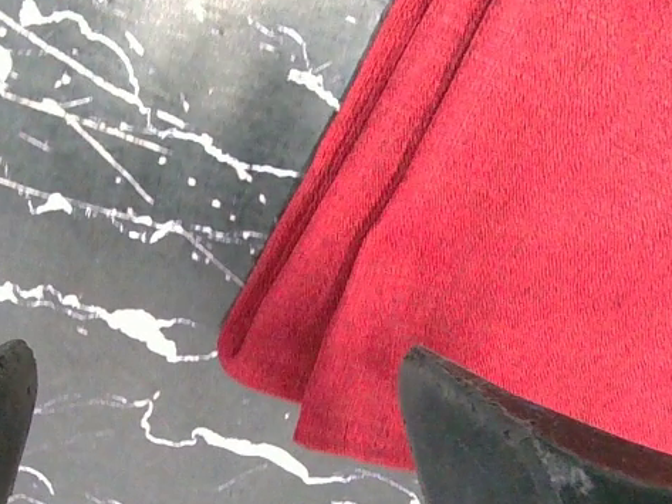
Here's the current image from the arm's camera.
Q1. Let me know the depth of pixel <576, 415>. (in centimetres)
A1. around 23.3 centimetres

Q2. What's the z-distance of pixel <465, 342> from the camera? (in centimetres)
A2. around 21.6 centimetres

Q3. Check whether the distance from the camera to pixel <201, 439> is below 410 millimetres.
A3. yes

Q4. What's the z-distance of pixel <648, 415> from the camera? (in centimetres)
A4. around 23.8 centimetres

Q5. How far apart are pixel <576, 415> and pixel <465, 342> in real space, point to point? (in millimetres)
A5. around 53 millimetres

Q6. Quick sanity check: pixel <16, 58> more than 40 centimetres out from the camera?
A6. no

